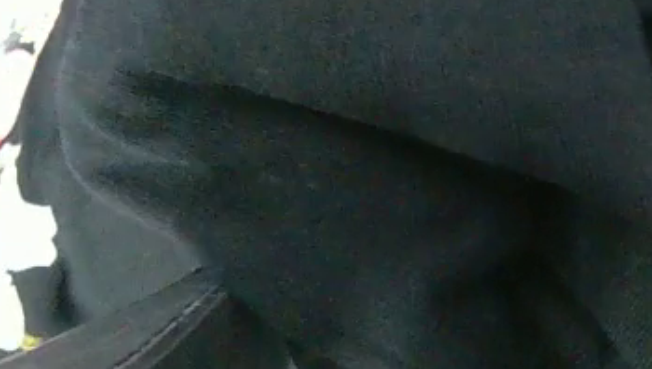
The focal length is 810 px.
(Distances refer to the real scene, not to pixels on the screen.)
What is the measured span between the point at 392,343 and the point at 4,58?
14.0 cm

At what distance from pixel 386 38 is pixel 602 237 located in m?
0.041

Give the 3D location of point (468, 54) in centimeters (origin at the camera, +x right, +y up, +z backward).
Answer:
(1.8, 1.6, -9.9)

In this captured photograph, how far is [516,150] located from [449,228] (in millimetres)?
16

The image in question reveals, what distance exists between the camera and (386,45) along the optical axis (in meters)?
0.100

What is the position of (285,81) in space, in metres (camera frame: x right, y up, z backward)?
(-0.004, 0.013, -0.103)

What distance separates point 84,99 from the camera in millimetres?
110

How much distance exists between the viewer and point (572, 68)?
0.098 meters

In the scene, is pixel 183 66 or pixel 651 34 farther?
pixel 651 34

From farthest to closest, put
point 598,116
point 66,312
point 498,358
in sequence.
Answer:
1. point 66,312
2. point 498,358
3. point 598,116

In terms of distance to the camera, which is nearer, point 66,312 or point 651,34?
point 651,34

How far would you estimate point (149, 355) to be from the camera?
9.5 cm

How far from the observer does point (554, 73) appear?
9.9 cm

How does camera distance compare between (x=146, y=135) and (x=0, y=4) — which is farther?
(x=0, y=4)

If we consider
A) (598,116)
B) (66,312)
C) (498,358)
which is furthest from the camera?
(66,312)

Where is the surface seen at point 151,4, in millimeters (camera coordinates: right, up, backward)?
(-20, 22, -104)

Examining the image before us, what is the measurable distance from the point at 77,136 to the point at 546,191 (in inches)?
2.51

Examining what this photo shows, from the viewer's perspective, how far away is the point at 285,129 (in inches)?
4.24

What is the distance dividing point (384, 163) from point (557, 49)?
2.8 centimetres

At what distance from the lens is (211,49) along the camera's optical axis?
103mm

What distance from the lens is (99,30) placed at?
107 millimetres

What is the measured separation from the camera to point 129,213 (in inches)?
4.64

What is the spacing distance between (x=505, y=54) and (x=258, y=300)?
0.160 feet
